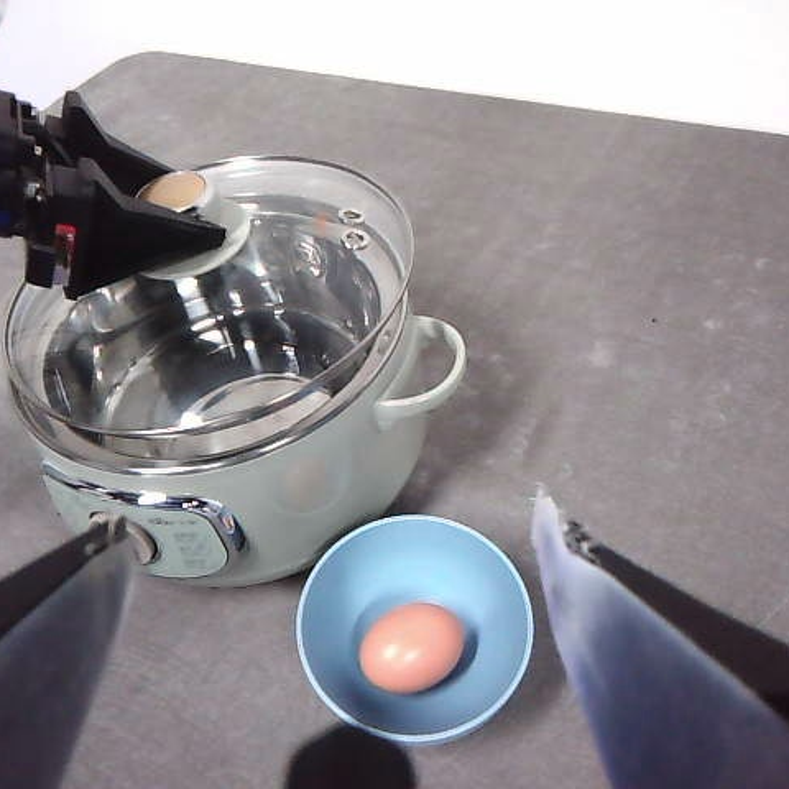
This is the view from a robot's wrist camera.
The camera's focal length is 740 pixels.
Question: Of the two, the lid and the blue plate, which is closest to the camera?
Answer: the blue plate

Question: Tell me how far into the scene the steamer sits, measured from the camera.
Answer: around 379 mm

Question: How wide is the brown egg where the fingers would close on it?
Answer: around 55 mm

